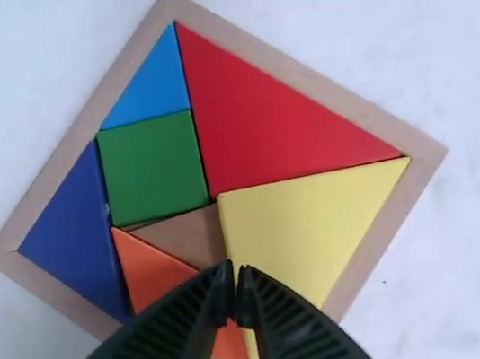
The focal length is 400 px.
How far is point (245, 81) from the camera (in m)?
0.152
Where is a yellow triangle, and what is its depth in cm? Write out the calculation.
Position in the image: (306, 229)
Edge pixels: (311, 175), (333, 284)
Apparent size = √((333 - 311)² + (284 - 175)²) = 111 px
Physical size ≈ 4.0 cm
Distance from the camera = focal length × physical size / apparent size = 400 × 4.0 / 111 = 14.4 cm
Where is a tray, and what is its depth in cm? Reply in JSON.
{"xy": [423, 171], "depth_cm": 14.6}
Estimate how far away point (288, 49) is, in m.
0.153
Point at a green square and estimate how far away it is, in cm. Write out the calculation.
Position in the image: (149, 165)
Edge pixels: (142, 121), (162, 217)
Apparent size = √((162 - 142)² + (217 - 121)²) = 98 px
Physical size ≈ 3.7 cm
Distance from the camera = focal length × physical size / apparent size = 400 × 3.7 / 98 = 15.1 cm
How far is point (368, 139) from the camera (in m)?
0.148
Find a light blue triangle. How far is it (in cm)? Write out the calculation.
Position in the image: (149, 90)
Edge pixels: (136, 74), (188, 109)
Apparent size = √((188 - 136)² + (109 - 74)²) = 63 px
Physical size ≈ 2.4 cm
Distance from the camera = focal length × physical size / apparent size = 400 × 2.4 / 63 = 15.2 cm
